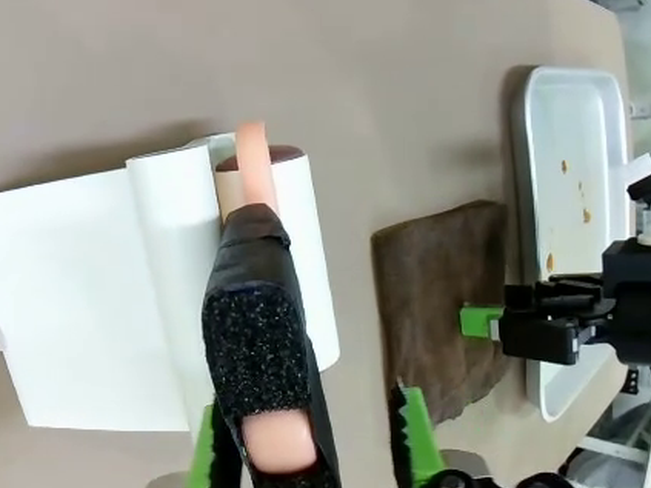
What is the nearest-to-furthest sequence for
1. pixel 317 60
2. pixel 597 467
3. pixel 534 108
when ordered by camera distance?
pixel 317 60
pixel 534 108
pixel 597 467

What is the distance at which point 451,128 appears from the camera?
1.383 ft

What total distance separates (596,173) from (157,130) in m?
0.60

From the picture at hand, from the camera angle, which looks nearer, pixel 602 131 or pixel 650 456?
pixel 602 131

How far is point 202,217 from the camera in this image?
0.17 m

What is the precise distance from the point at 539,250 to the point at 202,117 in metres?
0.36

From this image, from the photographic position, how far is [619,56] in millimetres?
751

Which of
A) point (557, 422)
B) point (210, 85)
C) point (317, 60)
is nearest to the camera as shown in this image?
point (210, 85)

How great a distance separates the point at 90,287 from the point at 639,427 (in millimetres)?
2581

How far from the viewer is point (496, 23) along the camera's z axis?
467 millimetres

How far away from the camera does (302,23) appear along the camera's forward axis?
0.31 meters

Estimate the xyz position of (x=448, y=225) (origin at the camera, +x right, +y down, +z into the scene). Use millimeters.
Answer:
(92, -14, 409)

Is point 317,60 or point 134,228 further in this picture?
point 317,60

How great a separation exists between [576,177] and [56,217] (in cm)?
58.5

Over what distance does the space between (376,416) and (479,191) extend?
0.669 ft

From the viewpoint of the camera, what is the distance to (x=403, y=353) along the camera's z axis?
0.38m

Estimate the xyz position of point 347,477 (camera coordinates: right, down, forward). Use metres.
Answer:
(0.016, 0.161, 0.361)

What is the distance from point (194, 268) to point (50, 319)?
76 millimetres

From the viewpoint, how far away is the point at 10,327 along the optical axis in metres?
0.20

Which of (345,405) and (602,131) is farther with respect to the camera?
(602,131)

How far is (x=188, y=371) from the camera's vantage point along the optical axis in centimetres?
17.5

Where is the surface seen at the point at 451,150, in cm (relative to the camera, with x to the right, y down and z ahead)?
(9.8, -7.4, 42.2)

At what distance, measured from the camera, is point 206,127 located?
272 millimetres
